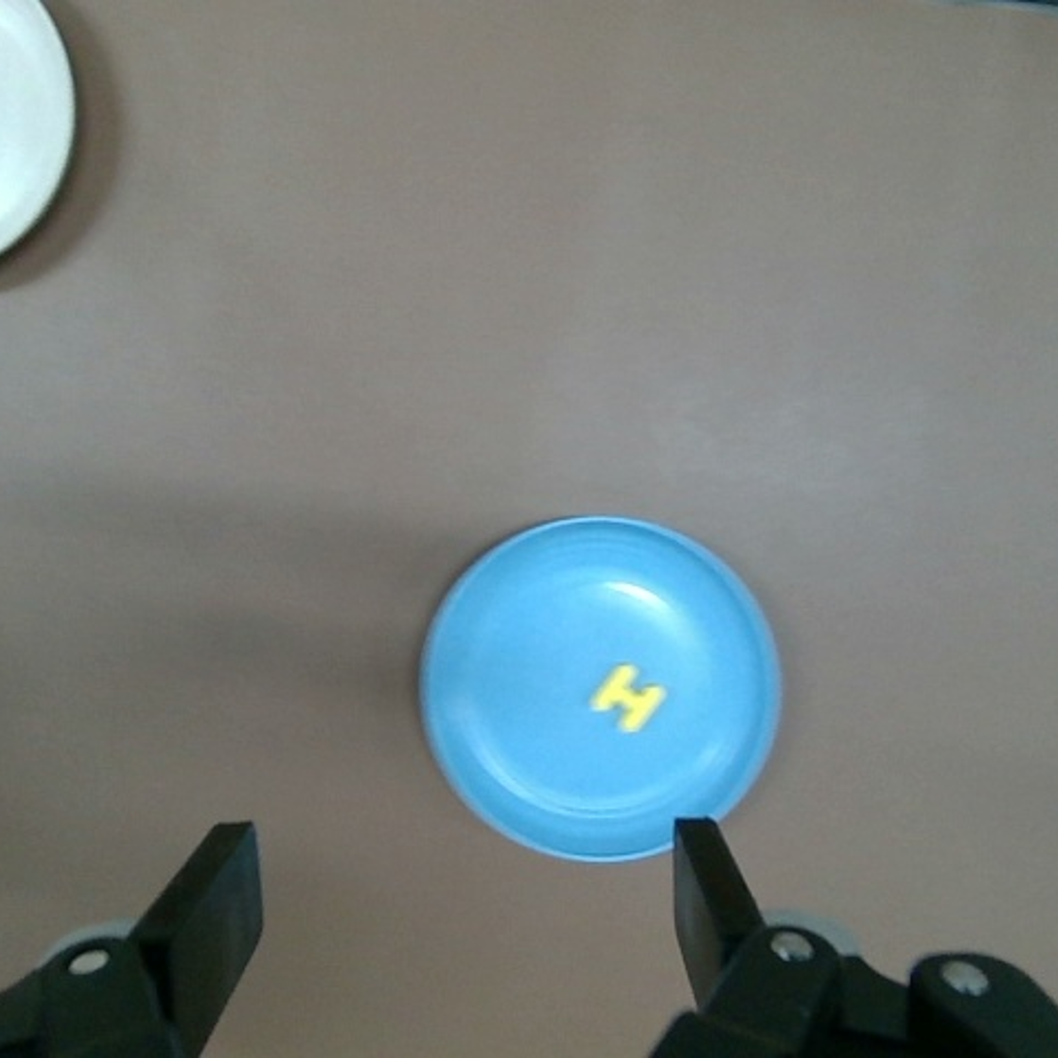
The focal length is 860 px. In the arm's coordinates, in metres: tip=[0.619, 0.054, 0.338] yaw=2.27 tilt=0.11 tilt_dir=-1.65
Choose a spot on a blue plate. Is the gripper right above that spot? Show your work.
Blue plate: pixel (602, 684)
Spot straight below the gripper: (546, 614)
Offset right in the image ≈ 0.032 m
Offset up in the image ≈ -0.041 m
Image right, in the arm's axes = (cos(yaw), sin(yaw)) = (cos(2.27), sin(2.27)) = (-0.644, 0.765)
Image up, in the arm's axes = (-sin(yaw), cos(yaw)) = (-0.765, -0.644)
Move = offset right × image right + offset up × image up = 0.032 × (-0.644, 0.765) + (-0.041) × (-0.765, -0.644) = (0.011, 0.051) m
Goal = tip + move = (0.619, 0.054) + (0.011, 0.051) = (0.630, 0.105) m
Length of the move = √(0.011² + 0.051²) = 0.052 m
Lined up (within 0.02 m)? 0.052 ≥ 0.02, so no
